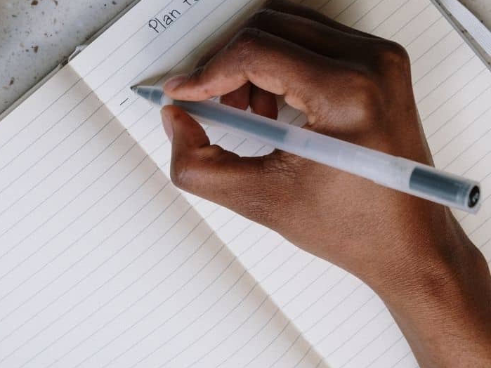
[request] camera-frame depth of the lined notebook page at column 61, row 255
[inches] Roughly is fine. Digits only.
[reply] 17
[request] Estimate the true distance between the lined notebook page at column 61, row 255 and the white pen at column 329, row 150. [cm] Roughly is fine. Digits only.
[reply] 15
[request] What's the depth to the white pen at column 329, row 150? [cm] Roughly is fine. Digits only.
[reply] 34
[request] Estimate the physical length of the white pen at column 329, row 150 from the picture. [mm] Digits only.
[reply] 135
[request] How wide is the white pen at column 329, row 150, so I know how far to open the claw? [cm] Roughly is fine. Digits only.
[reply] 1
